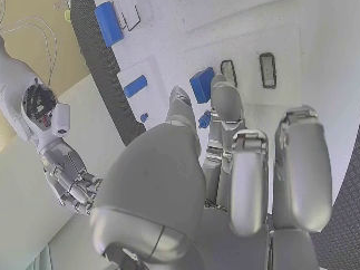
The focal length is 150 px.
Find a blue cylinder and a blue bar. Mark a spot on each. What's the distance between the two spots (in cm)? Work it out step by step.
Blue cylinder: pixel (108, 25), depth ≈ 20.9 cm
Blue bar: pixel (136, 86), depth ≈ 21.5 cm
Gap across the image ≈ 10.1 cm
Depth gap = 21.5 - 20.9 = 0.6 cm
Distance = sqrt(gap across the image^2 + depth gap^2) = sqrt(10.1^2 + 0.6^2) = 10.1 cm
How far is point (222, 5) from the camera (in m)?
0.104
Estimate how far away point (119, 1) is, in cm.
17.4
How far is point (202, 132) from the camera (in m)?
0.217
